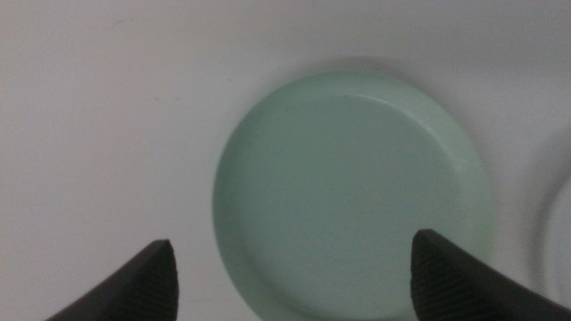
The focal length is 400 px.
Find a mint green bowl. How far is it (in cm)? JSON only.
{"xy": [351, 169], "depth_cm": 27.6}
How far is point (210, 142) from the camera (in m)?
0.275
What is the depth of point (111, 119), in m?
0.273
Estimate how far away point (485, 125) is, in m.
0.297
